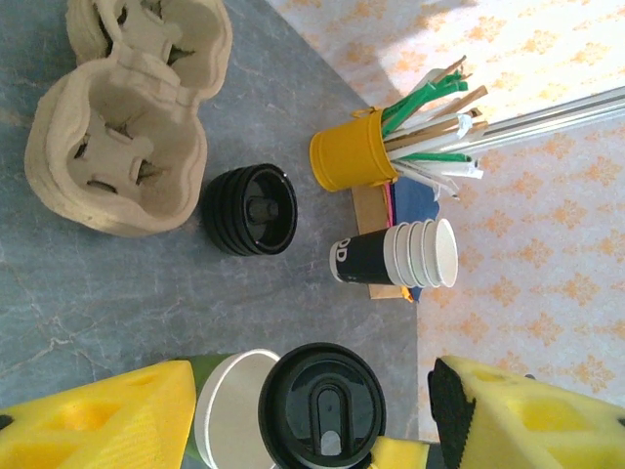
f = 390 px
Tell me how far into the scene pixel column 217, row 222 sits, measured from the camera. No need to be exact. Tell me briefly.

The camera is 361 mm from pixel column 217, row 222.

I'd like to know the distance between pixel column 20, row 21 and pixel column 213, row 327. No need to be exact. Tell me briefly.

approx 295 mm

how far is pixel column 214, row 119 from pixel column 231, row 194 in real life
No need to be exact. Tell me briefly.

Looks like 119 mm.

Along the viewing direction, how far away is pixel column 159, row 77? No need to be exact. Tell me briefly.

Around 271 mm.

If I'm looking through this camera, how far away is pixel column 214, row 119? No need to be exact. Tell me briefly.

Around 420 mm.

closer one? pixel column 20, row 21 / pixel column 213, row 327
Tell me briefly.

Pixel column 20, row 21.

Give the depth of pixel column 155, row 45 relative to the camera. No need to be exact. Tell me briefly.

Around 316 mm.

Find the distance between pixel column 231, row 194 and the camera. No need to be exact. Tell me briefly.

Maybe 350 mm.

